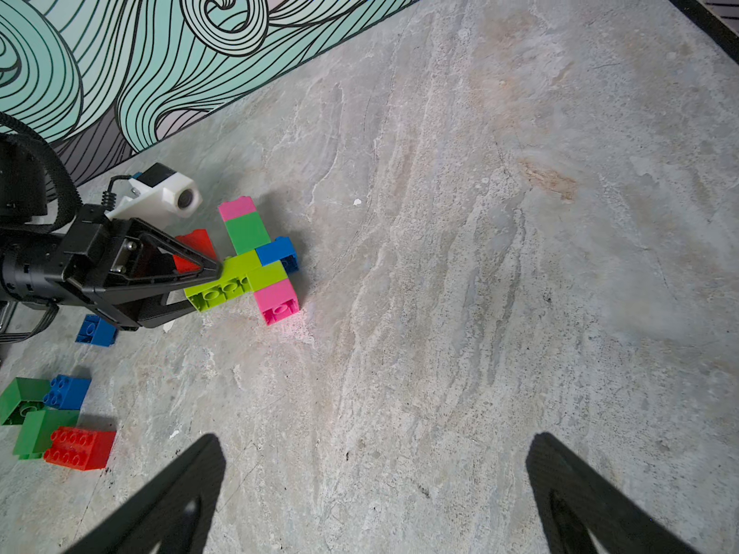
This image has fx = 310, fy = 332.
**Suppose the robot spins its wrist half a turn around the camera's viewing axis. Would the pink brick seen at (278, 301) then appear left or right of the studs-up blue brick seen at (69, 389)?**
left

**Would pushing the studs-up blue brick seen at (69, 389) toward the pink brick seen at (278, 301) send it rightward in this image?**
yes

